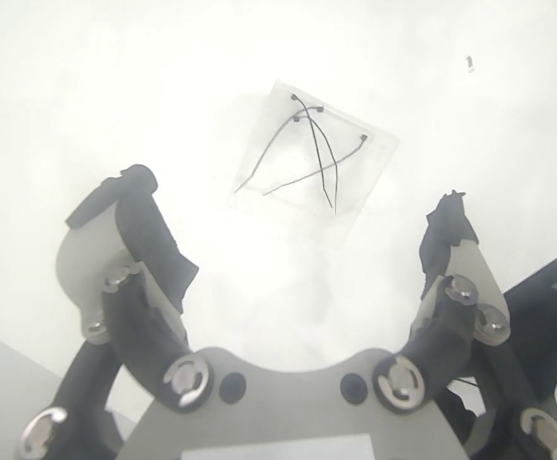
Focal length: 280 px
The picture puts point (293, 299) at a depth of 29 cm.
Measured from the camera, point (265, 1) is 18 cm away.
In this photo, of point (419, 104) and point (493, 329), the more distant one is point (419, 104).
